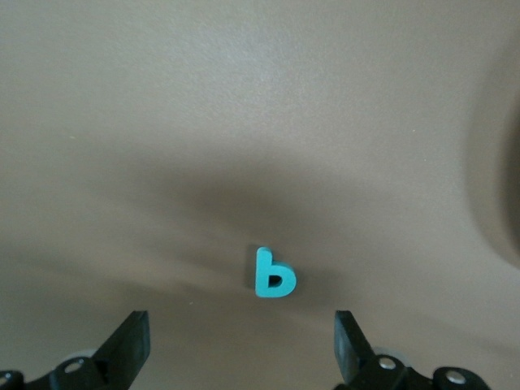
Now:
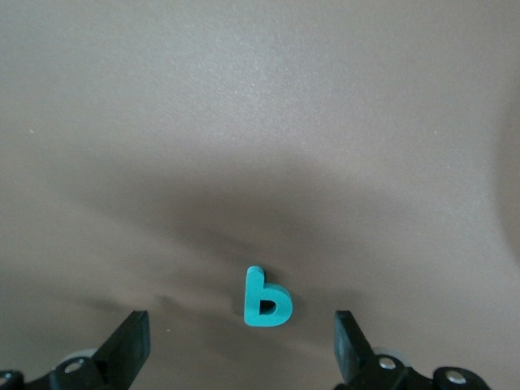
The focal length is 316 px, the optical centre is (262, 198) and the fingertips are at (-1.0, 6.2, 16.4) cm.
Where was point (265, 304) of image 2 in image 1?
[273, 278]
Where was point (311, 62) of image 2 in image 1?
[308, 74]
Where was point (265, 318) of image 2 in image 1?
[273, 290]
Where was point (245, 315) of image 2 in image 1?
[256, 288]
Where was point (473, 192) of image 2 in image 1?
[446, 181]
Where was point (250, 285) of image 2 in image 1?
[260, 263]
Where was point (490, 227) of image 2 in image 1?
[460, 210]
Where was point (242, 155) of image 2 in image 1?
[250, 153]
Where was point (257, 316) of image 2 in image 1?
[267, 289]
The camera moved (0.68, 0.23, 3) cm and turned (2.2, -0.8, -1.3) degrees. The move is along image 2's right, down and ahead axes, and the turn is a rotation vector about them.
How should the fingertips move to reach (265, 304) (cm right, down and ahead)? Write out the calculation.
Match in image 1: (273, 278)
Lens distortion: small, but the shift is too small to rely on once the turn is undone
Depth: about 17.3 cm
Right of the camera = (x - centre x) * depth / focal length = (265 - 262) * 17.3 / 316 = 0.2 cm
Down from the camera = (y - centre y) * depth / focal length = (304 - 198) * 17.3 / 316 = 5.8 cm
Offset = (right, down, depth) - fingertips = (0.2, 5.8, 17.3) - (-1.0, 6.2, 16.4) = (1.2, -0.4, 0.9) cm
Is that point where the fingertips would close? maybe
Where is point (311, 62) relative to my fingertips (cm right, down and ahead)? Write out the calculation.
Match in image 1: (308, 74)
Lens distortion: small
With the camera's turn undone = (308, 74) rotated by (-2.2, 0.8, 1.3) degrees = (314, 89)
Shift in y = 89 - 62 = 27 px
Pixels from centre = 89 - 198 = -109 px
Depth = (focal length * move down - pixels from centre * move ahead) / shift = (316 * 0.23 - (-109) * 3) / 27 = (72.68 - (-327)) / 27 = 399.68 / 27 = 14.8 cm
Right of the camera = (x - centre x) * depth / focal length = (311 - 262) * 14.8 / 316 = 2.3 cm
Down from the camera = (y - centre y) * depth / focal length = (62 - 198) * 14.8 / 316 = -6.4 cm
Offset = (right, down, depth) - fingertips = (2.3, -6.4, 14.8) - (-1.0, 6.2, 16.4) = (3.3, -12.6, -1.6) cm
Is that point where the fingertips would close? no
